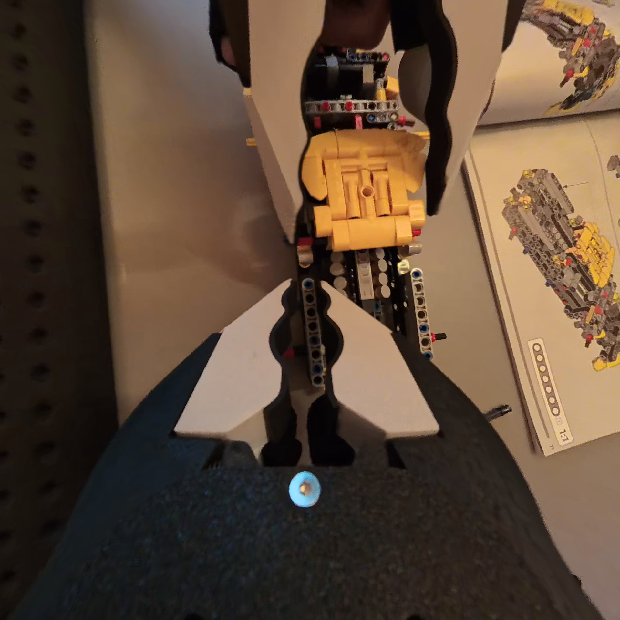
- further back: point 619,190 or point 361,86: point 619,190
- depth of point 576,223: 212 mm
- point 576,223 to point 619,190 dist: 51 mm
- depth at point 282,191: 118 mm
